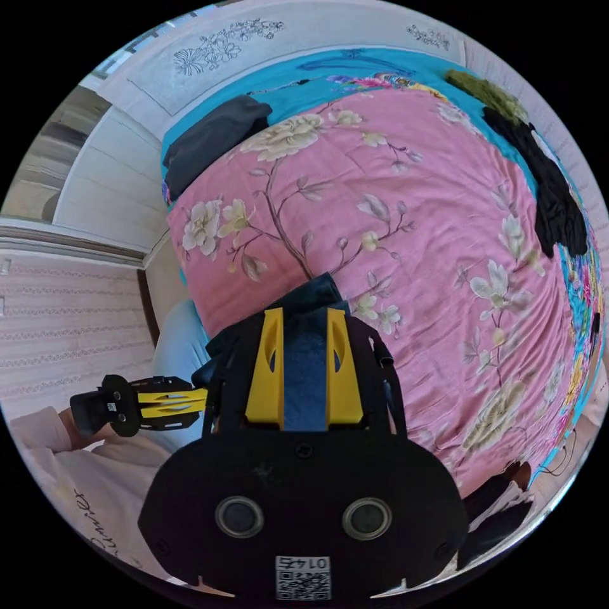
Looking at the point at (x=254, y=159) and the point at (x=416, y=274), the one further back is the point at (x=254, y=159).
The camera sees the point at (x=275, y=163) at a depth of 25.9 centimetres.
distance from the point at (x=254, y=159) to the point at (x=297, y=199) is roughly 15.3 centimetres
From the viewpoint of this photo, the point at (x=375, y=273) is 23.0 centimetres away.
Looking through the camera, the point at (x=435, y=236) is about 21.2 centimetres away.
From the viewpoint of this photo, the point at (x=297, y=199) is 25.0 centimetres away.
